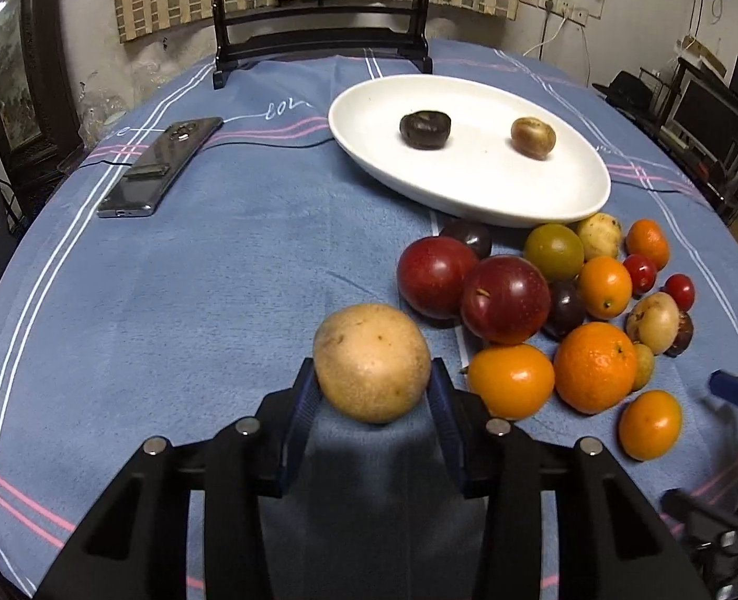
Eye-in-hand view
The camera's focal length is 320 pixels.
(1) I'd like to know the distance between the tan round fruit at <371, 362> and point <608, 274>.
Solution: 14.6 cm
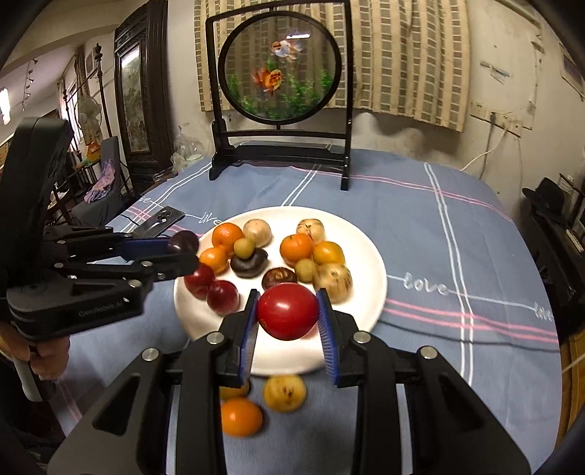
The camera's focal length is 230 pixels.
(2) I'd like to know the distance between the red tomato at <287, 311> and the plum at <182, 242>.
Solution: 10.8 cm
